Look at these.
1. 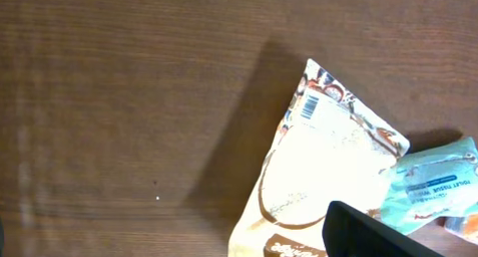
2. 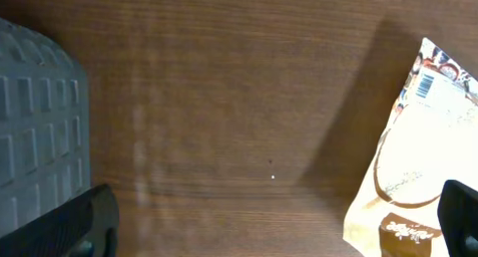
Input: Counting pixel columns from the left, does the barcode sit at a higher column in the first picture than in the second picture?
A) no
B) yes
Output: A) no
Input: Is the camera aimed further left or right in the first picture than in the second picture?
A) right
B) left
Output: A) right
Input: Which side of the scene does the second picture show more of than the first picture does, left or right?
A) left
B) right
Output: A) left
